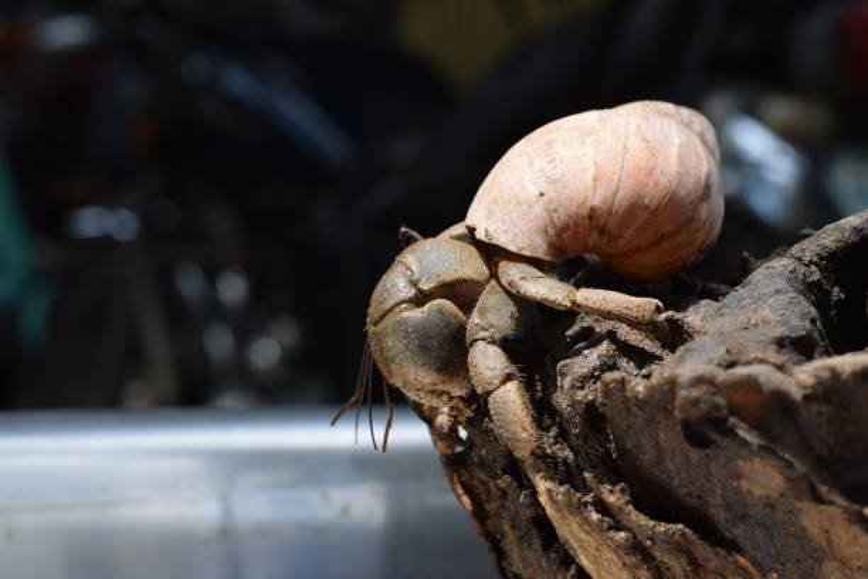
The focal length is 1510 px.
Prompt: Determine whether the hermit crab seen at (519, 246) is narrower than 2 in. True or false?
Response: true

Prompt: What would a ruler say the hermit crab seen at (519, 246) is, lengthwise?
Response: 3.0 in

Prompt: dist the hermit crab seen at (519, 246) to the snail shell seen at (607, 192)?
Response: 0.7 in

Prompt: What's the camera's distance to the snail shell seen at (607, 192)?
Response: 9.4 in

